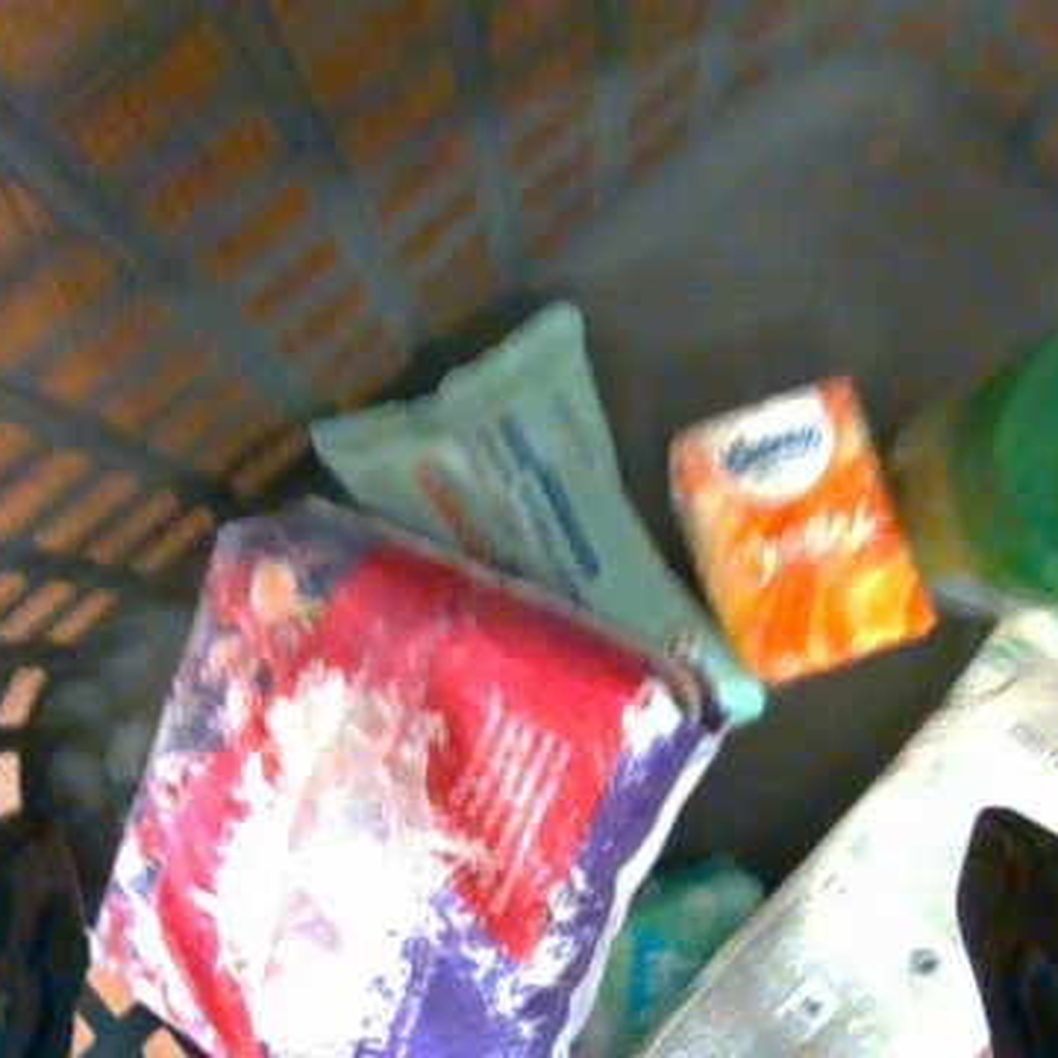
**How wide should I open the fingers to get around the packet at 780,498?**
5.4 cm

